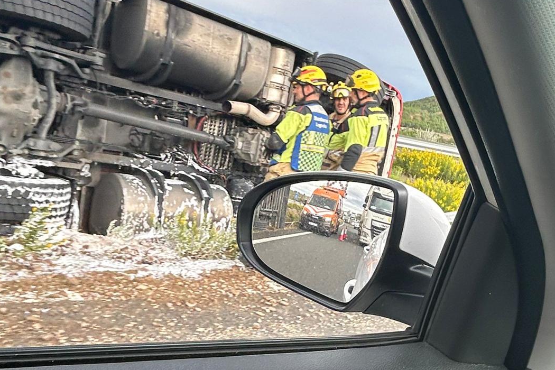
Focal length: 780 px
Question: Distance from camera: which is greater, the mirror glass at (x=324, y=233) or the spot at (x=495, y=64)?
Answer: The mirror glass at (x=324, y=233).

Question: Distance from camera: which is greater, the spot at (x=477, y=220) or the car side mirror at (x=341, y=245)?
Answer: The car side mirror at (x=341, y=245).

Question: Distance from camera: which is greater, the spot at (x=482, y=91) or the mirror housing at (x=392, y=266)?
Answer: The mirror housing at (x=392, y=266).

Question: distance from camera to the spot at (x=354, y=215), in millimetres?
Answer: ~908 millimetres.

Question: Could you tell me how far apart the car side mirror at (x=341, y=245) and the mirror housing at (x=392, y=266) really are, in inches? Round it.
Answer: ~4 inches.

